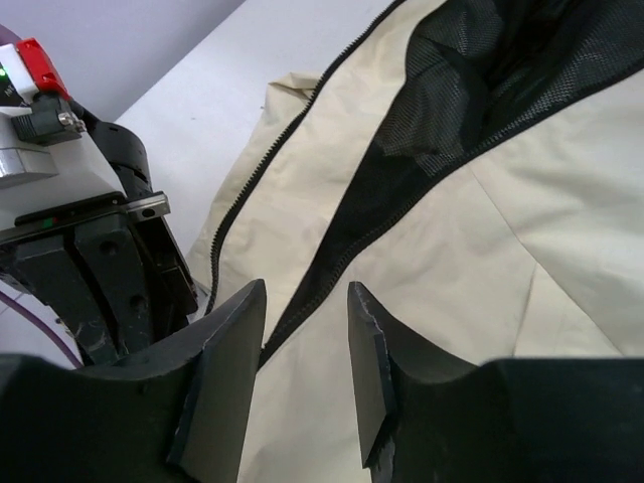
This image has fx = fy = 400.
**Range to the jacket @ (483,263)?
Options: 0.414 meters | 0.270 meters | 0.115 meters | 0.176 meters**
0.270 meters

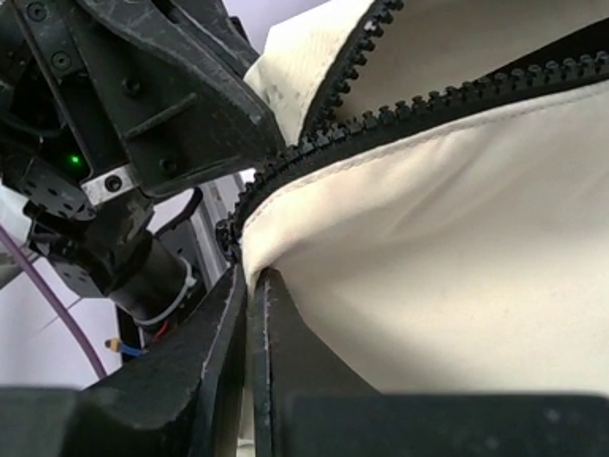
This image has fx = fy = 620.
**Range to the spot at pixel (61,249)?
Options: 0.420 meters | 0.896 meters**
0.420 meters

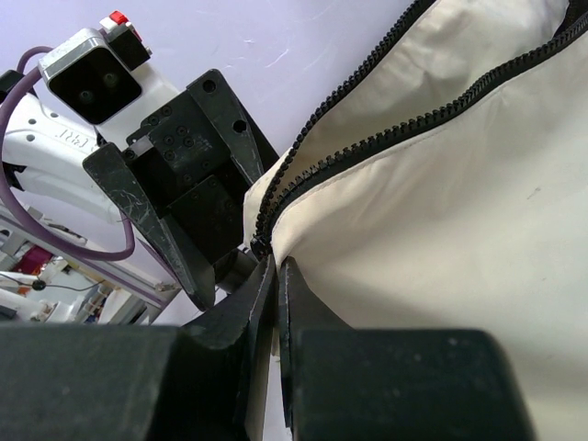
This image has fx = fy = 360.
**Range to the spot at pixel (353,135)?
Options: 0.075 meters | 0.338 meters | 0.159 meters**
0.159 meters

